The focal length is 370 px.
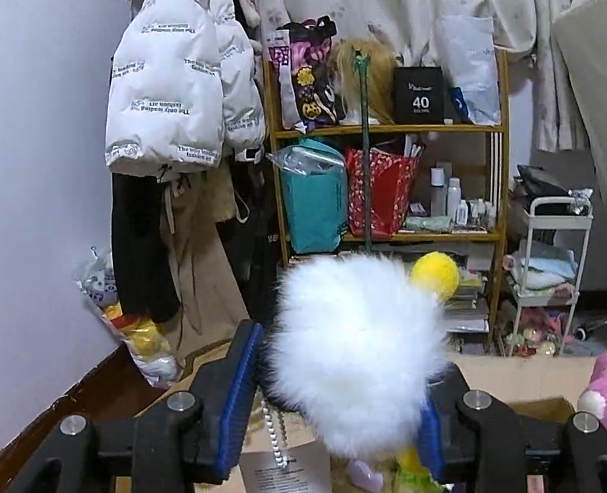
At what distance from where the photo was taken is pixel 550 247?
992 mm

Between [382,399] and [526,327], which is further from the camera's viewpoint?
[526,327]

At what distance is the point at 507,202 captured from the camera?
3.096ft

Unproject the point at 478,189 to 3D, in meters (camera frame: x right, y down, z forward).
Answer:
(0.610, -0.197, 1.195)

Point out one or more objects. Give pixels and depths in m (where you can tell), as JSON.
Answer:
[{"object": "fluffy white plush toy", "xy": [358, 353], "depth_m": 0.084}, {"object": "hanging paper tag", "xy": [288, 484]}, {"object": "wooden shelf", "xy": [435, 237], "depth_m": 1.069}]

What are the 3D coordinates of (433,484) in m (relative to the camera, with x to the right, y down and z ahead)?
(0.115, 0.222, 0.279)

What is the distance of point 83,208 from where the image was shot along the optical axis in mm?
1061

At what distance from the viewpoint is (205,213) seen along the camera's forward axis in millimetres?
1108

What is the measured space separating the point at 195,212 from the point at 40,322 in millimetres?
607

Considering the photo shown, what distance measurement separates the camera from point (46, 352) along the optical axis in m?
0.929

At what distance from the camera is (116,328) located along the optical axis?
1065 mm

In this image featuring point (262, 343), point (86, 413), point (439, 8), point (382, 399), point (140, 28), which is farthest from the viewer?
point (86, 413)

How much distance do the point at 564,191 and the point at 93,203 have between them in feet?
4.643

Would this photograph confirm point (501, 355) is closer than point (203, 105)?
No

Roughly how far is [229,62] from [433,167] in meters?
0.690

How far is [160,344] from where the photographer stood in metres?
1.129

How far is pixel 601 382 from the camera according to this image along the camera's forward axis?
0.412ft

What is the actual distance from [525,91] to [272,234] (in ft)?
3.390
